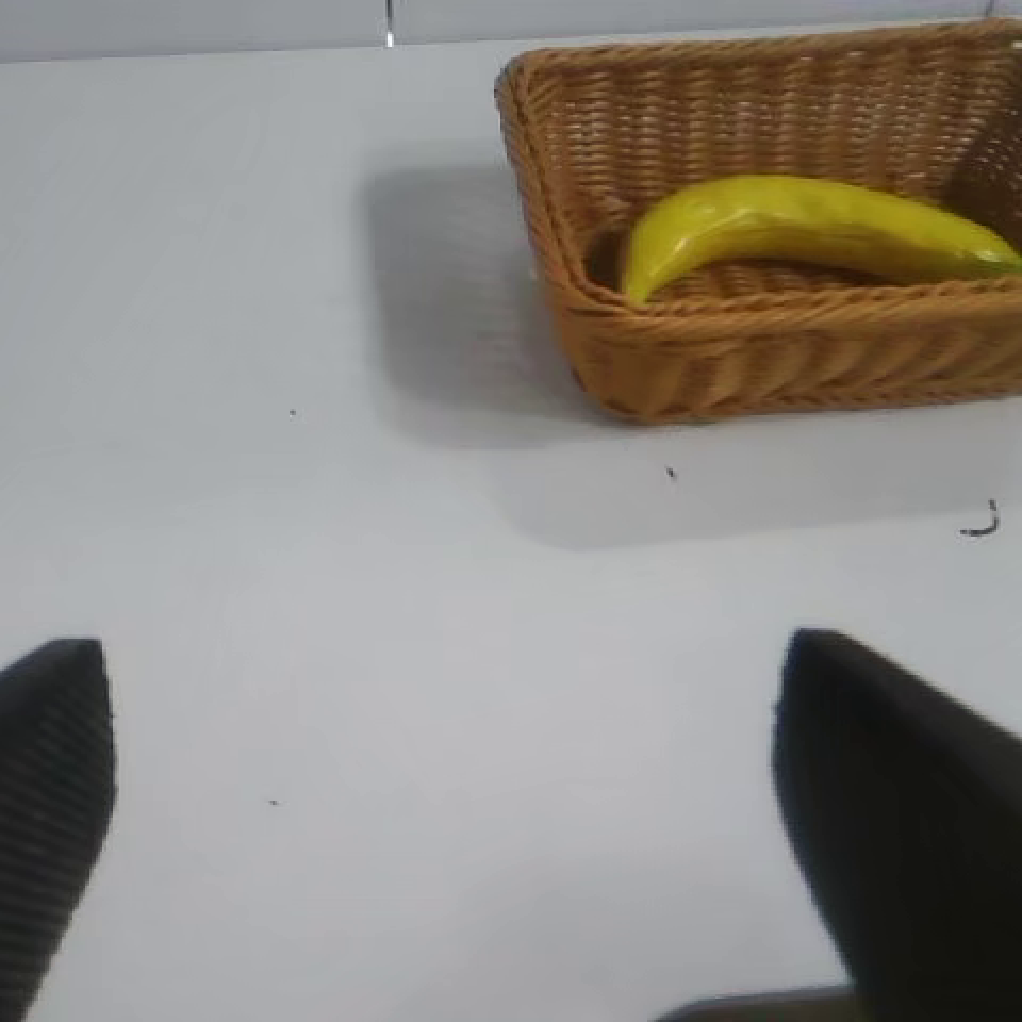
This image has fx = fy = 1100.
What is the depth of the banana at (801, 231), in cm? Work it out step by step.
True size: about 14.2 cm
Endpoints: (629, 244), (963, 219)
Apparent size = sqrt((963 - 629)^2 + (244 - 219)^2) = 335 px
Distance = focal length * true size / apparent size = 1100 * 14.2 / 335 = 46.6 cm
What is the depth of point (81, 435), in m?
0.42
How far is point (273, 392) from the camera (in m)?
0.44
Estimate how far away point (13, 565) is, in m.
0.39
